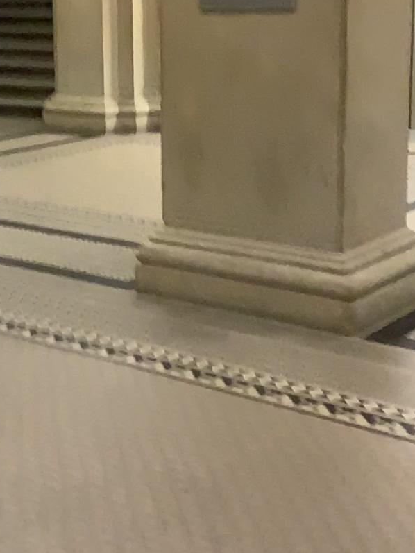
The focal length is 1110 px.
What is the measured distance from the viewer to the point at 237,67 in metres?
4.21

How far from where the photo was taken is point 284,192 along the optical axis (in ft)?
13.9

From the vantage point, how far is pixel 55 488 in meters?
2.94

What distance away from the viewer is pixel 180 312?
4403 mm

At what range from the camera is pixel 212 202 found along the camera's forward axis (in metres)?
4.43

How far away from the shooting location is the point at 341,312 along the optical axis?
4.22 m

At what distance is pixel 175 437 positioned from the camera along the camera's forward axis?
327 centimetres

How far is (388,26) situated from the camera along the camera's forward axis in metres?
4.11

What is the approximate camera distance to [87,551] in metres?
2.63
